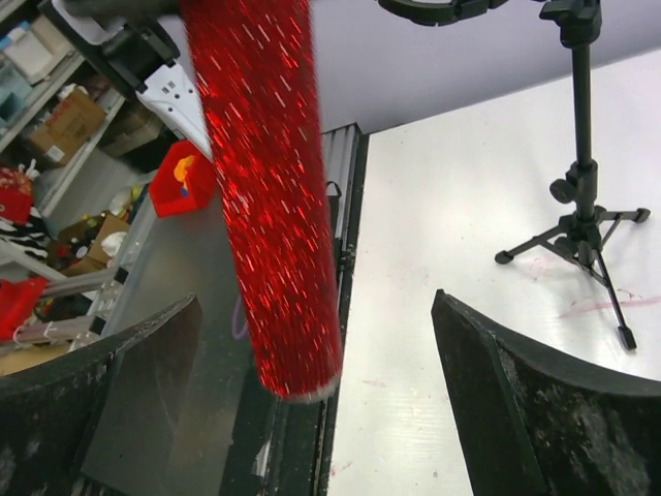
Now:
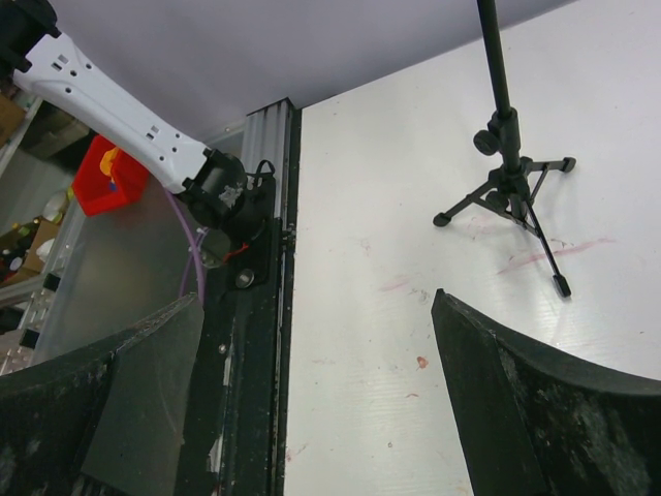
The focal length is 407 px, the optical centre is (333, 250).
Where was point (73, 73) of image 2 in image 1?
[177, 96]
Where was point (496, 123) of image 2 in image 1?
[575, 173]
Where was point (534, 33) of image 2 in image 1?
[613, 79]
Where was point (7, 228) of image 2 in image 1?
[77, 219]
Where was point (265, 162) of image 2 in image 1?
[331, 183]
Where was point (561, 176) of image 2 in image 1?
[633, 226]
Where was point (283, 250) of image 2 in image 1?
[341, 270]
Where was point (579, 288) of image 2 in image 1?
[646, 343]
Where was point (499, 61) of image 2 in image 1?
[586, 117]
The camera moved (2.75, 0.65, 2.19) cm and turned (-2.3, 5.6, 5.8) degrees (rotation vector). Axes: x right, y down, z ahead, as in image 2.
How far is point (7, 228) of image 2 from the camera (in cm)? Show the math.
Same point in image 1: (77, 219)
Lens distortion: small
With the camera's turn undone = (77, 219) rotated by (2.3, -5.6, -5.8) degrees = (14, 230)
Parallax in x = 14 − 7 = 7 px, too small to triangulate
Estimated depth ≈ 225.0 cm
